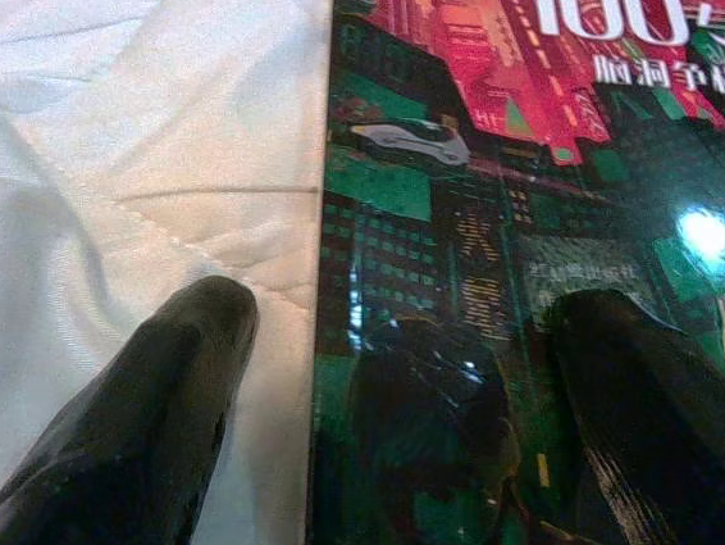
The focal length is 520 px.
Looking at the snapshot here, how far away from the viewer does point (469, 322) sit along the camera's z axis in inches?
4.05

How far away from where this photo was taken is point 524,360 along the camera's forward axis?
0.10m

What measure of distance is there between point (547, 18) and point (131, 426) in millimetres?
142

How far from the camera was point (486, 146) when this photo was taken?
12.0cm

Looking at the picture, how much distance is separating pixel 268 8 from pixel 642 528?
0.14 m

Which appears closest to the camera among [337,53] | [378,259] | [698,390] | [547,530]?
[698,390]

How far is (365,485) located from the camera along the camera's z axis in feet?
0.29

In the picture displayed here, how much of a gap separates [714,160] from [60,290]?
0.15 metres

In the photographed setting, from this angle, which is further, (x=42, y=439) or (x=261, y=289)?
(x=261, y=289)

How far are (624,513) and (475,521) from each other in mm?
22

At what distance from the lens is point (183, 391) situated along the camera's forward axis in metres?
0.07

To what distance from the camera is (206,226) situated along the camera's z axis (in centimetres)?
11.1

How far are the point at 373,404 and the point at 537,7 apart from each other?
0.12 m

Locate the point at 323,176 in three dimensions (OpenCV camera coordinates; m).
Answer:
(-0.009, -0.021, 0.115)

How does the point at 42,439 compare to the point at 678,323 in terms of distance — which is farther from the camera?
the point at 678,323

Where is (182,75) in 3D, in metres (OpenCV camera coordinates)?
(-0.045, -0.049, 0.128)

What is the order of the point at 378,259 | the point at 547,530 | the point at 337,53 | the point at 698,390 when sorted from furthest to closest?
1. the point at 337,53
2. the point at 378,259
3. the point at 547,530
4. the point at 698,390

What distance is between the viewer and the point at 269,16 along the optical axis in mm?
136

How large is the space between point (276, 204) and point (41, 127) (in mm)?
58

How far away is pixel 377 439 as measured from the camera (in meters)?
0.09

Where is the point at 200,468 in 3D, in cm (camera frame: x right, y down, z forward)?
(-2.4, 2.9, 7.6)

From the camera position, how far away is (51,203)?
0.356 feet
